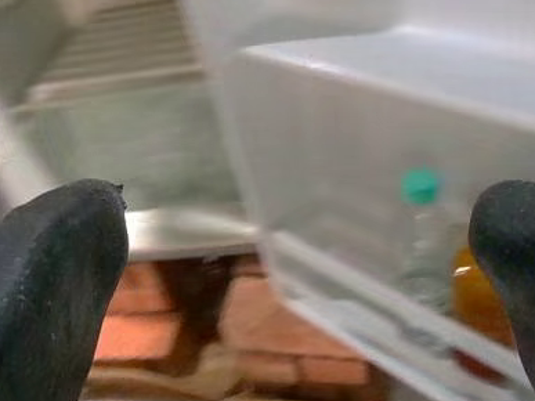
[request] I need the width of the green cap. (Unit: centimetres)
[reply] 3.0
